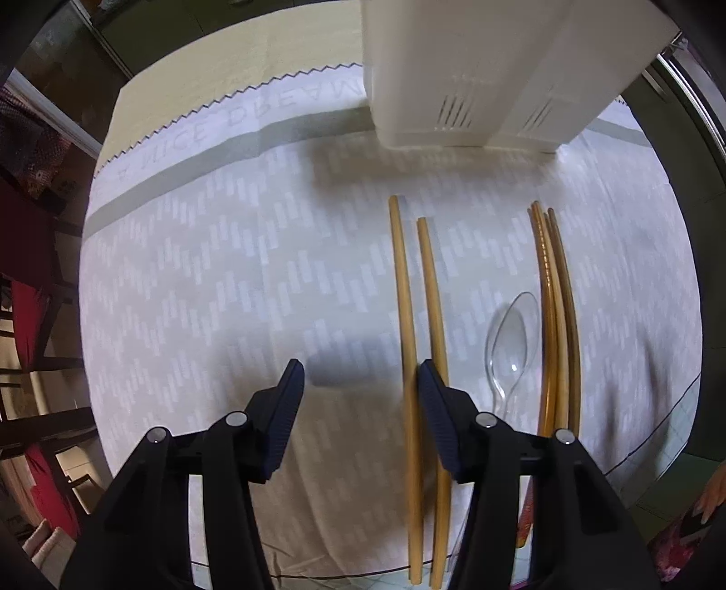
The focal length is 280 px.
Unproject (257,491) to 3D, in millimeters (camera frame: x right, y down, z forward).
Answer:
(-58, 109, 122)

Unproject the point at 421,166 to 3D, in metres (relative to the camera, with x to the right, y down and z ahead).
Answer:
(0.034, -0.074, 0.142)

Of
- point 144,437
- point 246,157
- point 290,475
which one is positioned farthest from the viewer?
point 246,157

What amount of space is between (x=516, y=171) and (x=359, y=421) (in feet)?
0.561

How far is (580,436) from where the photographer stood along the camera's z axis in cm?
12.2

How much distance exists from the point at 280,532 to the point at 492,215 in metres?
0.223

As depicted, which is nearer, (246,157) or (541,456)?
(541,456)

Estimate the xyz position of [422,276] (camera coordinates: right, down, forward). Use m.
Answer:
(0.030, -0.011, 0.135)

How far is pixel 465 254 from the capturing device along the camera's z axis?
13.6 cm

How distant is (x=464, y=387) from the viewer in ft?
0.421

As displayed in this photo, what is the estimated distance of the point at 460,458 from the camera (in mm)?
66

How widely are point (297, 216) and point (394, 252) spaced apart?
0.054 m

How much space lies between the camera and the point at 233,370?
0.131m

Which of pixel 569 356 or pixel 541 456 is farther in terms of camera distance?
pixel 569 356

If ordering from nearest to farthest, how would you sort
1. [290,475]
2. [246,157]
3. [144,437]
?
1. [144,437]
2. [290,475]
3. [246,157]

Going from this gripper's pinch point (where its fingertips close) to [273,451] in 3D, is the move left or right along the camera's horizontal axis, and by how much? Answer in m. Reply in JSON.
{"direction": "left", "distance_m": 0.026}

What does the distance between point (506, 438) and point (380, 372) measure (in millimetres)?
72

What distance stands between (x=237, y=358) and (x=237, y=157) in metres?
0.120

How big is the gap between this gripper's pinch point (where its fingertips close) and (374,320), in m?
0.025

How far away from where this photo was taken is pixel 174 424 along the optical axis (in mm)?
127

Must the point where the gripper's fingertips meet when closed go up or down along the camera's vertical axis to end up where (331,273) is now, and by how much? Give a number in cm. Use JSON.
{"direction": "up", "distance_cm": 4.7}

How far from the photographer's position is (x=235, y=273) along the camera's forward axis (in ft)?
0.448

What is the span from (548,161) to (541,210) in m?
0.046

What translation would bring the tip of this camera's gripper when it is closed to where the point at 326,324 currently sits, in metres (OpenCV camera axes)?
(-0.016, -0.022, 0.002)

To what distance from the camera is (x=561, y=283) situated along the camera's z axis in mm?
132

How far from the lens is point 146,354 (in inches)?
5.21

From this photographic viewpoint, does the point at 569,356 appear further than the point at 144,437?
Yes
